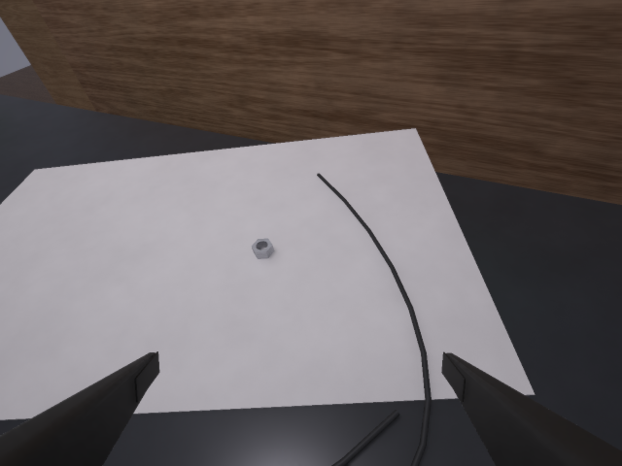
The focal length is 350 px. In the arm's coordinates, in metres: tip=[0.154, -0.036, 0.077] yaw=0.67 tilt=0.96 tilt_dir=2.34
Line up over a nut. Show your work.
Nut: pixel (264, 251)
Spot straight below the gripper: (330, 457)
Offset right in the image ~ -0.056 m
Offset up in the image ~ 0.177 m
Image right, in the arm's axes = (cos(yaw), sin(yaw)) = (cos(0.67), sin(0.67)) = (0.784, 0.621)
Image up, in the arm's axes = (-sin(yaw), cos(yaw)) = (-0.621, 0.784)
Move = offset right * image right + offset up * image up = -0.056 * (0.784, 0.621) + 0.177 * (-0.621, 0.784) = (-0.154, 0.104) m
Goal = tip + move = (0.154, -0.036) + (-0.154, 0.104) = (0.000, 0.068) m
Distance to move = sqrt((-0.154)**2 + 0.104**2) = 0.186 m
Lined up to begin with (within 0.02 m)? 0.186 >= 0.02, so no
